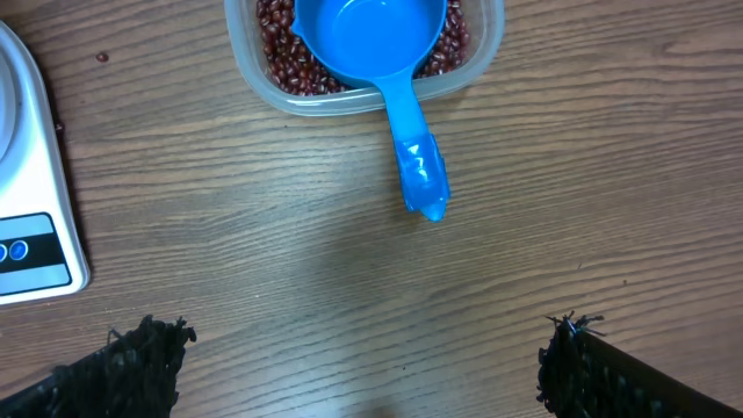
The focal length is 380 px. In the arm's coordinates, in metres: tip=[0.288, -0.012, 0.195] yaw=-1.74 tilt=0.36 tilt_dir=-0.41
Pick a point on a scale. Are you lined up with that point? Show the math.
Scale: pixel (44, 272)
Where the gripper would land: (346, 232)
Offset right in the picture ≈ -0.218 m
Offset up in the picture ≈ -0.026 m
Picture right, in the arm's axes = (cos(yaw), sin(yaw)) = (cos(-1.74), sin(-1.74)) = (-0.168, -0.986)
Picture up, in the arm's axes = (-sin(yaw), cos(yaw)) = (0.986, -0.168)
Move = offset right × picture right + offset up × picture up = -0.218 × (-0.168, -0.986) + (-0.026) × (0.986, -0.168) = (0.011, 0.219) m
Target = tip + move = (0.288, -0.012) + (0.011, 0.219) = (0.299, 0.207) m
Length of the move = √(0.011² + 0.219²) = 0.219 m
Lined up (within 0.02 m)? 0.219 ≥ 0.02, so no
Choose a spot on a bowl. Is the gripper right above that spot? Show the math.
Bowl: pixel (356, 100)
Where the gripper would land: (346, 232)
Offset right in the picture ≈ 0.004 m
Offset up in the picture ≈ 0.088 m
Picture right, in the arm's axes = (cos(yaw), sin(yaw)) = (cos(-1.74), sin(-1.74)) = (-0.168, -0.986)
Picture up, in the arm's axes = (-sin(yaw), cos(yaw)) = (0.986, -0.168)
Move = offset right × picture right + offset up × picture up = 0.004 × (-0.168, -0.986) + 0.088 × (0.986, -0.168) = (0.086, -0.019) m
Target = tip + move = (0.288, -0.012) + (0.086, -0.019) = (0.374, -0.031) m
Length of the move = √(0.086² + (-0.019)²) = 0.088 m
Lined up (within 0.02 m)? 0.088 ≥ 0.02, so no
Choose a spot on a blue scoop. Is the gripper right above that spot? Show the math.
Blue scoop: pixel (369, 36)
Where the gripper would land: (346, 232)
Offset right in the picture ≈ 0.014 m
Offset up in the picture ≈ 0.137 m
Picture right, in the arm's axes = (cos(yaw), sin(yaw)) = (cos(-1.74), sin(-1.74)) = (-0.168, -0.986)
Picture up, in the arm's axes = (-sin(yaw), cos(yaw)) = (0.986, -0.168)
Move = offset right × picture right + offset up × picture up = 0.014 × (-0.168, -0.986) + 0.137 × (0.986, -0.168) = (0.133, -0.037) m
Target = tip + move = (0.288, -0.012) + (0.133, -0.037) = (0.421, -0.049) m
Length of the move = √(0.133² + (-0.037)²) = 0.138 m
Lined up (within 0.02 m)? 0.138 ≥ 0.02, so no
